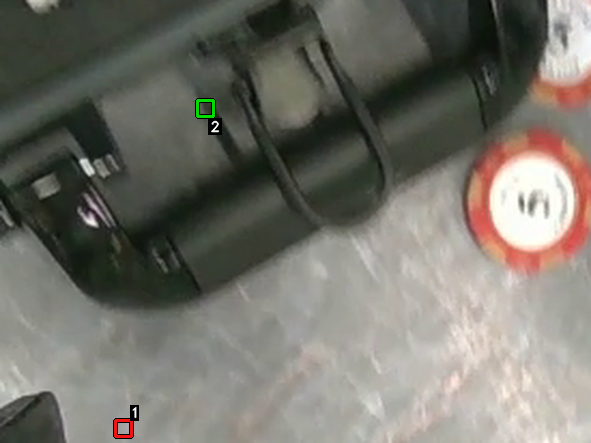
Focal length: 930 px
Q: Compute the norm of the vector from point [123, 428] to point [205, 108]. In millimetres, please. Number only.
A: 91
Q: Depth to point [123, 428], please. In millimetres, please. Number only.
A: 257
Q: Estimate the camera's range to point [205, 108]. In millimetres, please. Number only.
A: 257
